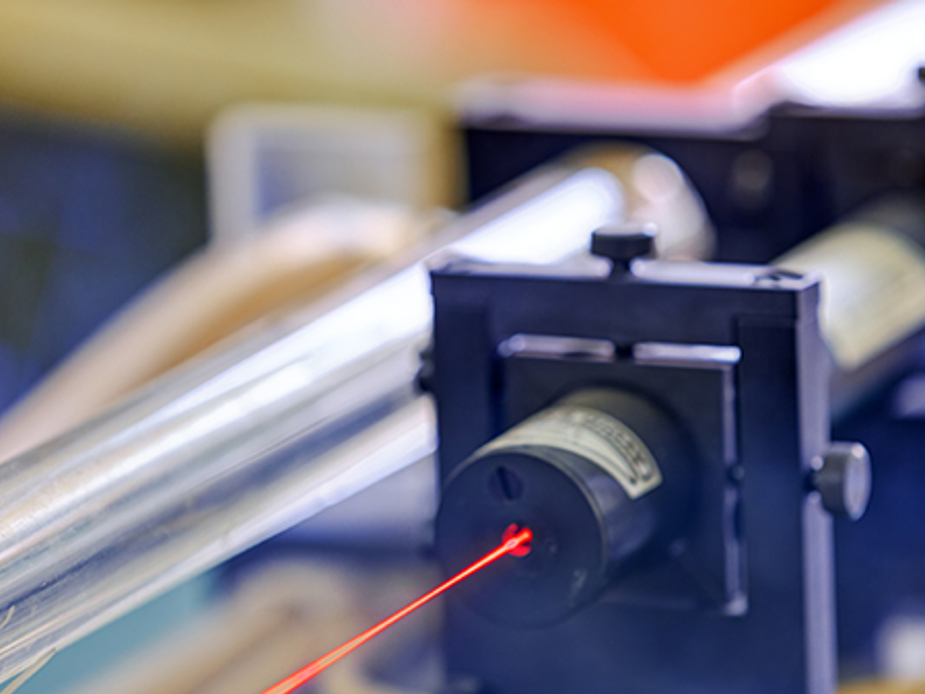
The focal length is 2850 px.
Input: Is the cylindrical metal component near column 565, row 503's width under 1.7 centimeters?
Output: nope
